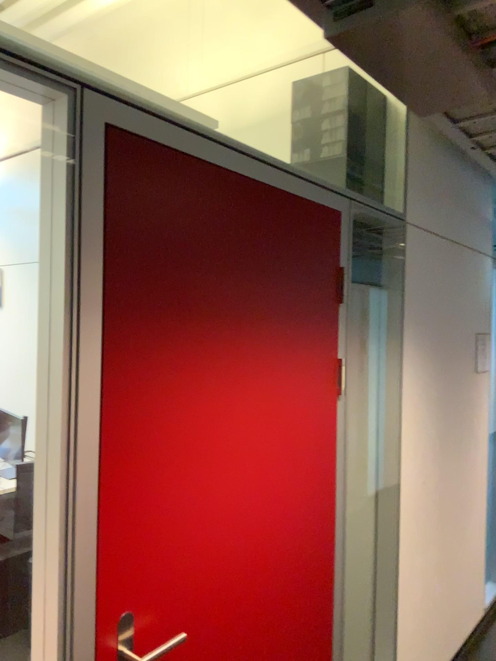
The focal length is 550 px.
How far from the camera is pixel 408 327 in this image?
2.29 metres

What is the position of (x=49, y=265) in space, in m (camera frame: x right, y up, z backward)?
(-0.38, 0.11, -1.06)

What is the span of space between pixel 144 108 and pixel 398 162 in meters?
1.43

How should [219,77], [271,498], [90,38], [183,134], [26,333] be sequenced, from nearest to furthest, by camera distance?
[183,134], [271,498], [219,77], [90,38], [26,333]

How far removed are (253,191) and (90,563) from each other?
0.95 metres

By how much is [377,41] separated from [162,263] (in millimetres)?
601

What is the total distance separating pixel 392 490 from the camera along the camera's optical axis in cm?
224

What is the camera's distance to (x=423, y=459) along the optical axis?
2465mm

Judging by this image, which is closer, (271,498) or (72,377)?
(72,377)

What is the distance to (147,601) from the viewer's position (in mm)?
1169

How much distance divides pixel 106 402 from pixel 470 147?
146cm

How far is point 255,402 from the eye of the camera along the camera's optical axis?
1.47m

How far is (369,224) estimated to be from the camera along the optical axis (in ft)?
7.21

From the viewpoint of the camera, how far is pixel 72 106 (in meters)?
1.02

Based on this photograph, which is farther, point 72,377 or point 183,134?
point 183,134

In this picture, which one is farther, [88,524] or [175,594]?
[175,594]

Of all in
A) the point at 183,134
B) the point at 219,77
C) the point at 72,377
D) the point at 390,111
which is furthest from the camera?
the point at 219,77

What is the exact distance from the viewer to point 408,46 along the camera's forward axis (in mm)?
1031

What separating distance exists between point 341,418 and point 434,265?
106cm

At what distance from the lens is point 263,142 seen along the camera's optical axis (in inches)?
110

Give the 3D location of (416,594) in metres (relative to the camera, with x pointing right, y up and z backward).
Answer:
(0.74, -1.19, -2.41)

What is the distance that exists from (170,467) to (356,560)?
1.28 metres

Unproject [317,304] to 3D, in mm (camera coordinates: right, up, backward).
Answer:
(220, 58, -1704)
